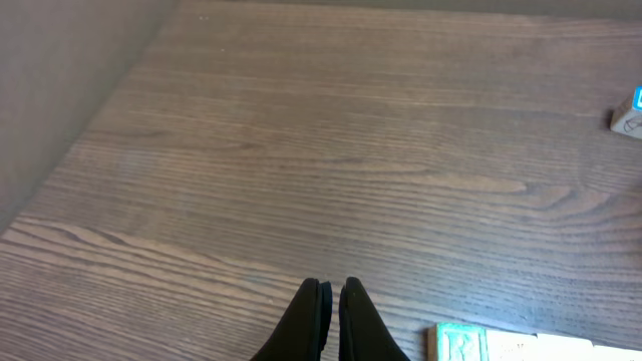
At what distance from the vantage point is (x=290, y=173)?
0.32 metres

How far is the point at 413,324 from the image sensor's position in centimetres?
23.8

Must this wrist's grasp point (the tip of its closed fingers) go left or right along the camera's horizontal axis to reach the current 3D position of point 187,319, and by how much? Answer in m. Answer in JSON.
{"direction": "left", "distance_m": 0.105}

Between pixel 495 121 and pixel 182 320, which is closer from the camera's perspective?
pixel 182 320

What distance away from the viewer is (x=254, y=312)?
0.829 ft

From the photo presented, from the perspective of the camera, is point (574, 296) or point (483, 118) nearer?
point (574, 296)

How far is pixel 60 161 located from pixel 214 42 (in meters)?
0.23

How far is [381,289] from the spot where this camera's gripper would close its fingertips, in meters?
0.17

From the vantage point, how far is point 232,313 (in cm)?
25.4

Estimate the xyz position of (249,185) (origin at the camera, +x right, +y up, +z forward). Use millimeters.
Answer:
(-70, -4, 315)

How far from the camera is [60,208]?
0.32m

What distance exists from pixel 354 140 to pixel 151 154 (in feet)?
0.71

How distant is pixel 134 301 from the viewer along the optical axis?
10.48 inches

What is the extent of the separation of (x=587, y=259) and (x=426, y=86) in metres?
0.22

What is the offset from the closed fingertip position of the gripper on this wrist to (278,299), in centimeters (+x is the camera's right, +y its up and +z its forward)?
(-3.3, -5.9, 16.1)

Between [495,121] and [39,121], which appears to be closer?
[495,121]

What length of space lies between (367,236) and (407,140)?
0.11 meters

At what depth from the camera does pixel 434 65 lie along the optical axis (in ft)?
1.23

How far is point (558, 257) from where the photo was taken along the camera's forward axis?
9.91 inches

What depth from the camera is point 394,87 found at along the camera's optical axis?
1.192ft

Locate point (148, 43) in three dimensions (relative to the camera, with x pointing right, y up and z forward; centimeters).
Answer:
(-24.4, 19.4, 45.6)

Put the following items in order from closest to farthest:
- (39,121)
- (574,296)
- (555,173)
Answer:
(574,296) → (555,173) → (39,121)

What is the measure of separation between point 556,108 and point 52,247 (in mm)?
507

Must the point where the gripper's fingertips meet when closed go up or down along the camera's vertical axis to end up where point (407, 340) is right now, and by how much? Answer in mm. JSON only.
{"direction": "down", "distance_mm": 81}

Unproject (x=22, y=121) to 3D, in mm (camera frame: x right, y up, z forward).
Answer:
(-308, 61, 333)

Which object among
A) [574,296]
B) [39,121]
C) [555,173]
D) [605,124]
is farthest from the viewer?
[39,121]

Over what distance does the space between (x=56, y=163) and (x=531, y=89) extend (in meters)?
0.52
